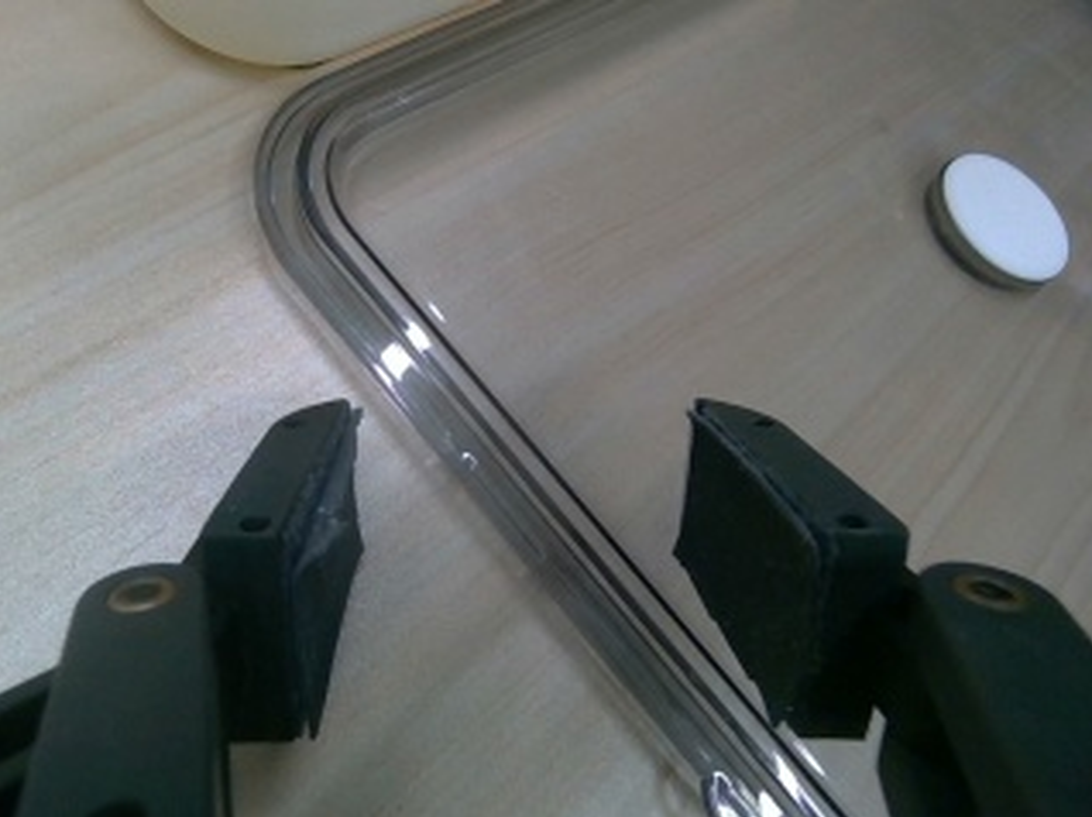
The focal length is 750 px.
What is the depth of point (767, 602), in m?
0.078
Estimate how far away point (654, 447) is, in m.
0.132
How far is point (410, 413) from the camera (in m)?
0.122
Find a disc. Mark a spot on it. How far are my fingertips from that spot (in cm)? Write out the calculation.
Where the fingertips would meet: pixel (513, 461), depth ≈ 11.4 cm
Disc: pixel (1004, 217), depth ≈ 17.7 cm
Forward = object depth - fingertip depth = 17.7 - 11.4 = 6.3 cm
Right of the fingertips ≈ 12.3 cm
Down from the fingertips ≈ -5.4 cm
Straight-line distance = √(forward² + right² + down²) = √(6.3² + 12.3² + (-5.4)²) = 14.8 cm
